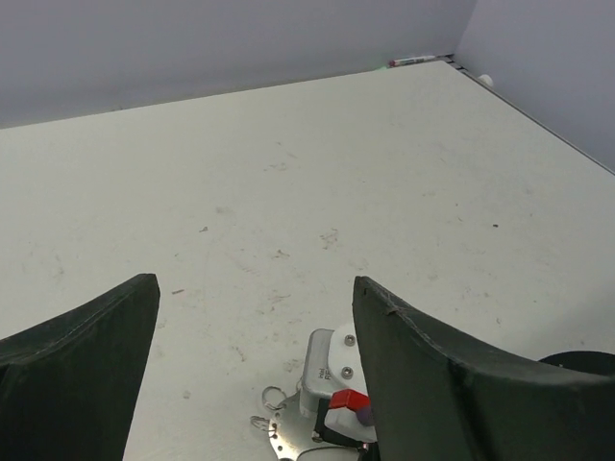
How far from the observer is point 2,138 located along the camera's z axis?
53.6cm

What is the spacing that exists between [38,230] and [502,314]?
530mm

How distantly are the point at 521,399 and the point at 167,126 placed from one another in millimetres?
639

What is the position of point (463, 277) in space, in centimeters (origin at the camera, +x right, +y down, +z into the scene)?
(18.3, 5.5, 50.8)

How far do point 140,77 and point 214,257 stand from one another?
0.380 metres

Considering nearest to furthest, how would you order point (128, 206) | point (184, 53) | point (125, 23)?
1. point (128, 206)
2. point (125, 23)
3. point (184, 53)

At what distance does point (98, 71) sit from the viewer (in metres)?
0.615

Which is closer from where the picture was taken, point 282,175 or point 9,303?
point 9,303

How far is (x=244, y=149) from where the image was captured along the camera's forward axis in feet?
1.996

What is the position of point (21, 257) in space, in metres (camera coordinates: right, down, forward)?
(-0.306, 0.029, 0.415)

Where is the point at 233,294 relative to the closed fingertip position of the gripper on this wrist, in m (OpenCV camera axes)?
(-0.060, 0.049, 0.286)

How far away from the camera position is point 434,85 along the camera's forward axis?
0.846 m

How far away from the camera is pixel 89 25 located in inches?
22.18

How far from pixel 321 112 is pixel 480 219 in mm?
307

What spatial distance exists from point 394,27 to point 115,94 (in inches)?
22.05

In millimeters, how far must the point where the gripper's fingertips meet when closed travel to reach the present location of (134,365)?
49

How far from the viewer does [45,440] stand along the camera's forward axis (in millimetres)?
72

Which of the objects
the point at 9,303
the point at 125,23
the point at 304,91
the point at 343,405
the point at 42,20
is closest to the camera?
the point at 343,405

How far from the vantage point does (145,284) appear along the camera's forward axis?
0.426ft

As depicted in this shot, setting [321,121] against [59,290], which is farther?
[321,121]

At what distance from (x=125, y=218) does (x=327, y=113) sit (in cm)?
38.8

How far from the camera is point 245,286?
444 mm

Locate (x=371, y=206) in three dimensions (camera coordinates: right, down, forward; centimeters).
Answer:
(8.4, -3.3, 57.0)

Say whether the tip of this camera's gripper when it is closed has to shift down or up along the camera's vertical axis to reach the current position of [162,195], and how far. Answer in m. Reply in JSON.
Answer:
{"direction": "up", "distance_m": 0.063}

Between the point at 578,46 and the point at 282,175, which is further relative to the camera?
the point at 578,46

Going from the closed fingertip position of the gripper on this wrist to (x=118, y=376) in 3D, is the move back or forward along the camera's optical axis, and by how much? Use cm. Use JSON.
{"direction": "back", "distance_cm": 4.1}

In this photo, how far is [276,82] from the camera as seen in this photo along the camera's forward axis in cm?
80.4
